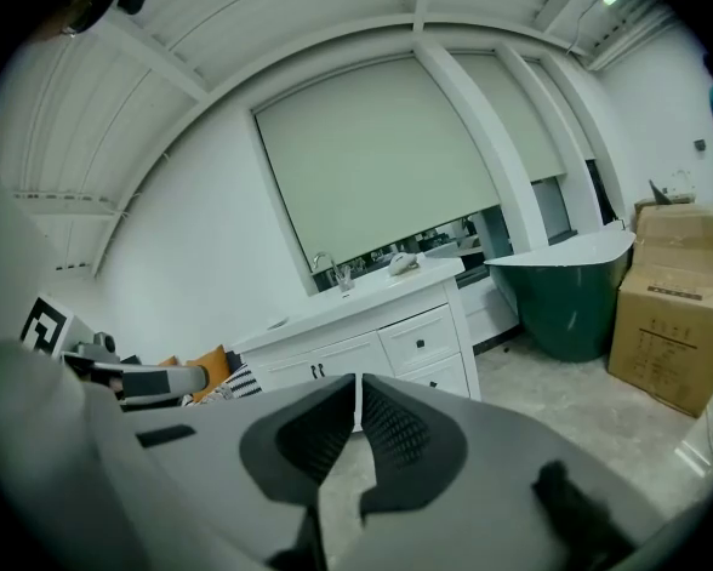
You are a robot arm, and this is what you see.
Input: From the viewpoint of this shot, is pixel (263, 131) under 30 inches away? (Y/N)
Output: N
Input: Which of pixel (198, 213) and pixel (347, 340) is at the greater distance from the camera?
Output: Pixel (198, 213)
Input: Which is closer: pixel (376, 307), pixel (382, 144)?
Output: Pixel (376, 307)
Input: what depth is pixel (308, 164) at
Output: 49.1 inches
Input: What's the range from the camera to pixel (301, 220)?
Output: 52.1 inches
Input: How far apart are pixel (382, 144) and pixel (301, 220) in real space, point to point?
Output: 33.3 inches
